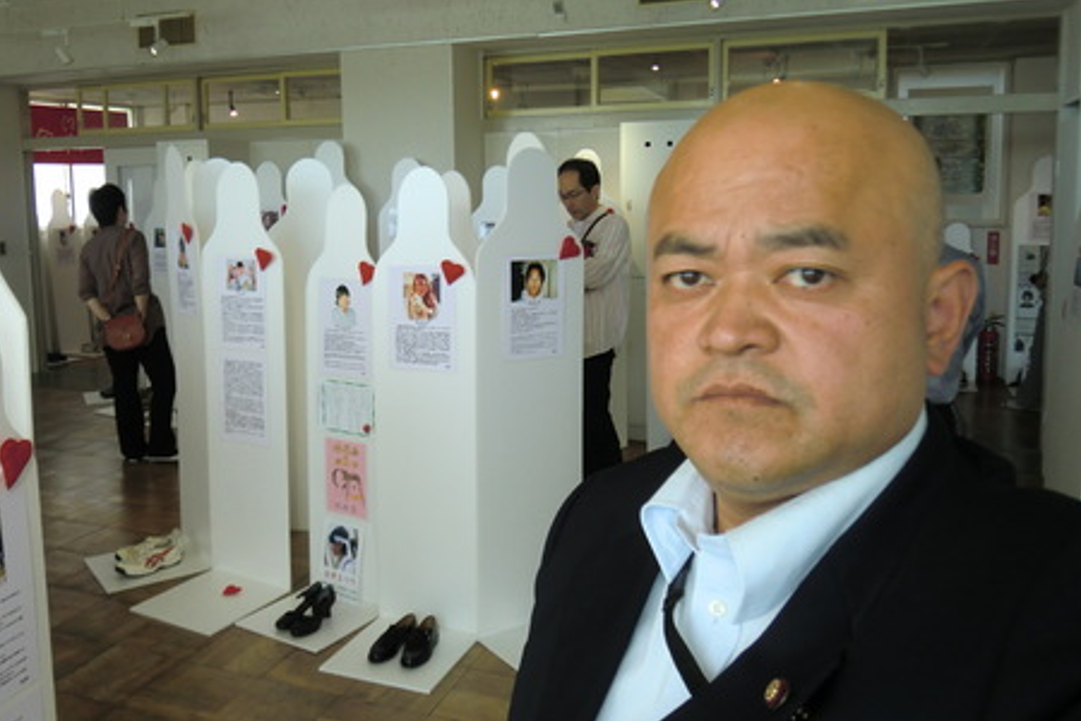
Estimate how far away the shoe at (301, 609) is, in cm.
326.0
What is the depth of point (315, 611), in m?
3.18
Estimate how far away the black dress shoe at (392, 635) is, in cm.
305.4
